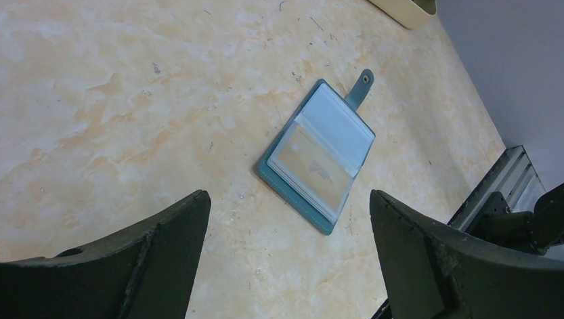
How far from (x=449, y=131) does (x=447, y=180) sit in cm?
9.8

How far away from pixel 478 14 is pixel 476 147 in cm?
29.8

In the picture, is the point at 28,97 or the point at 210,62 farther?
the point at 210,62

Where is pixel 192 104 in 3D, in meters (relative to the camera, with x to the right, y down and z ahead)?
(-0.080, -0.049, 0.265)

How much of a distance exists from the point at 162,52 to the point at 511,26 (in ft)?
2.19

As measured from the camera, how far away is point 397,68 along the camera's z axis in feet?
1.51

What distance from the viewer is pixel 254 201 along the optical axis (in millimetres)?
270

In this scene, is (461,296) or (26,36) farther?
(26,36)

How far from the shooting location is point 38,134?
0.660 ft

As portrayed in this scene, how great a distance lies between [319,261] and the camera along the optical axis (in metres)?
0.29

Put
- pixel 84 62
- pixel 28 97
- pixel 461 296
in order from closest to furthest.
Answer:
pixel 461 296, pixel 28 97, pixel 84 62

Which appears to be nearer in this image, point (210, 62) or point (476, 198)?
point (210, 62)

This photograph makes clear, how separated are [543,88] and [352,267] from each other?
585 millimetres

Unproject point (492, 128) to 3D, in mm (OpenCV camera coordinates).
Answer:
(436, -64, 590)

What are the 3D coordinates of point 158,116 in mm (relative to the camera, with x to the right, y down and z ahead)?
(-103, -36, 246)

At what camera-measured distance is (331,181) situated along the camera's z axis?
0.31 metres

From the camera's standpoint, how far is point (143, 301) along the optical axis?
0.08 meters

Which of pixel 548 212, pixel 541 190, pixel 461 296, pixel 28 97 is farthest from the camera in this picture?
pixel 541 190

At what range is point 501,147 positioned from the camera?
586 millimetres

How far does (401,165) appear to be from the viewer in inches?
15.65

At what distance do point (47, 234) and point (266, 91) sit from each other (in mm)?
219

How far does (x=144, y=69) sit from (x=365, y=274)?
0.30m

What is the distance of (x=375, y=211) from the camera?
0.455ft
